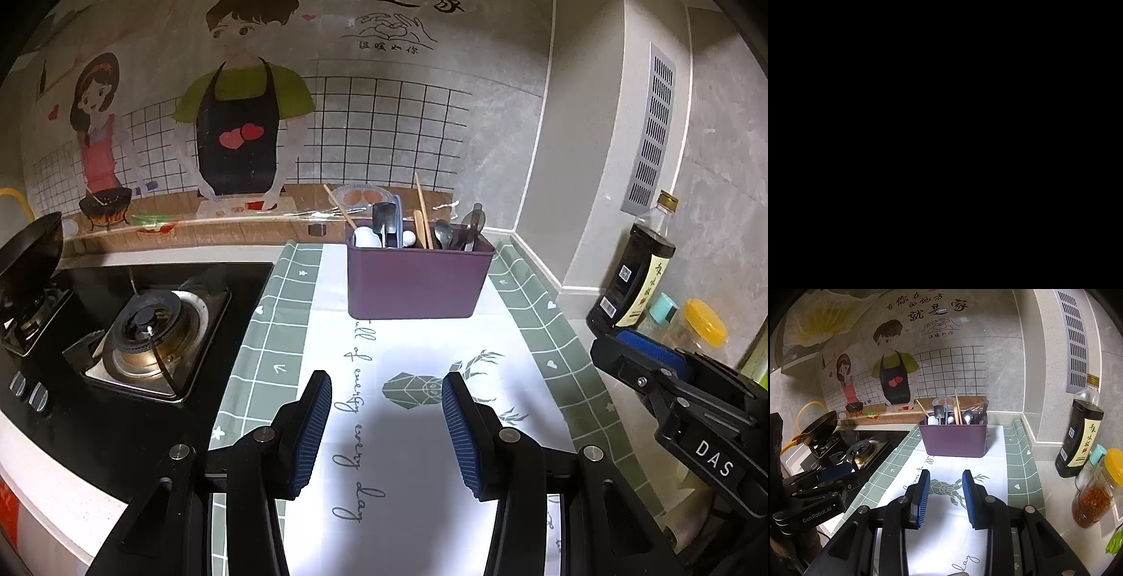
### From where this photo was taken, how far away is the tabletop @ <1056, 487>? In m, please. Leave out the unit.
0.240

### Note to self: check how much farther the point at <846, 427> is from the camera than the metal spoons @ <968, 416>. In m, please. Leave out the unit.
0.403

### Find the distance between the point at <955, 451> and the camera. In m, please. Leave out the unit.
0.391

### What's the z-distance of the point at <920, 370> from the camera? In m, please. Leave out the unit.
0.490

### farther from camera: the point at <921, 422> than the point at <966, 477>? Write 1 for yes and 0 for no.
1

